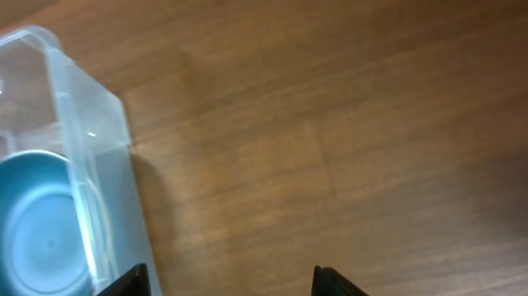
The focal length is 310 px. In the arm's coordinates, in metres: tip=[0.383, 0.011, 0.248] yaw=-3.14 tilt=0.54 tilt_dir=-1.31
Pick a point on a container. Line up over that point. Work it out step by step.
Container: pixel (26, 104)
Where the gripper would land: (273, 218)
Offset right in the picture ≈ -0.287 m
Offset up in the picture ≈ 0.130 m
Picture right, in the arm's axes = (cos(yaw), sin(yaw)) = (cos(-3.14), sin(-3.14)) = (-1.000, -0.002)
Picture up, in the arm's axes = (-sin(yaw), cos(yaw)) = (0.002, -1.000)
Move = offset right · picture right + offset up · picture up = -0.287 · (-1.000, -0.002) + 0.130 · (0.002, -1.000) = (0.287, -0.129) m
Goal = tip + move = (0.383, 0.011) + (0.287, -0.129) = (0.670, -0.118) m
Distance to move = √(0.287² + (-0.129)²) = 0.315 m
Lined up before moving (within 0.02 m)? 0.315 ≥ 0.02, so no
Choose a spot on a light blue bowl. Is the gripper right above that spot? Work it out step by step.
Light blue bowl: pixel (15, 274)
Where the gripper would land: (273, 218)
Offset right in the picture ≈ -0.316 m
Offset up in the picture ≈ -0.075 m
Picture right, in the arm's axes = (cos(yaw), sin(yaw)) = (cos(-3.14), sin(-3.14)) = (-1.000, -0.002)
Picture up, in the arm's axes = (-sin(yaw), cos(yaw)) = (0.002, -1.000)
Move = offset right · picture right + offset up · picture up = -0.316 · (-1.000, -0.002) + (-0.075) · (0.002, -1.000) = (0.316, 0.076) m
Goal = tip + move = (0.383, 0.011) + (0.316, 0.076) = (0.699, 0.087) m
Distance to move = √(0.316² + 0.076²) = 0.325 m
Lined up (within 0.02 m)? 0.325 ≥ 0.02, so no
